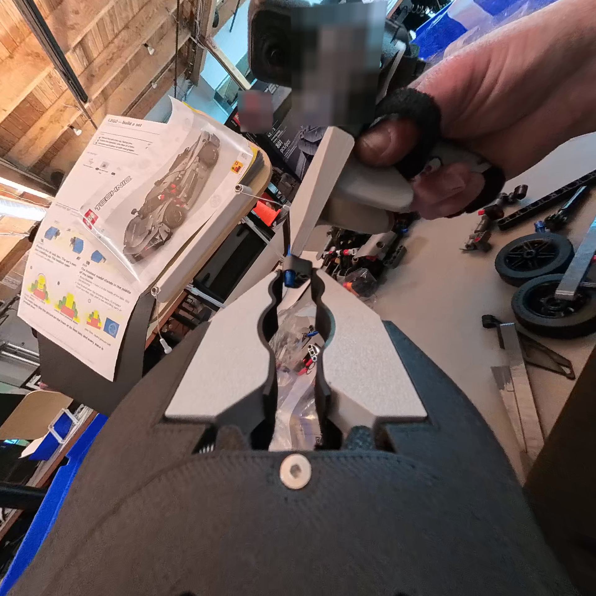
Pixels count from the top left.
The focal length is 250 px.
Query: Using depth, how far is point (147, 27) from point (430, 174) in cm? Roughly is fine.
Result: 683 cm
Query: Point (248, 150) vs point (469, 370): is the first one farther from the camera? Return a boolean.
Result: true
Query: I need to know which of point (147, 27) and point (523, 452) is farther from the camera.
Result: point (147, 27)
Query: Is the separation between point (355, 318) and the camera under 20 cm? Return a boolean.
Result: true
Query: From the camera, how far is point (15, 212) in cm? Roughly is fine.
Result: 351 cm
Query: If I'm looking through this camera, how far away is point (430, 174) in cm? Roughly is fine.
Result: 16 cm
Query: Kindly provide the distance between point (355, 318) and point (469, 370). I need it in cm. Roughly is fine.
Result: 14 cm
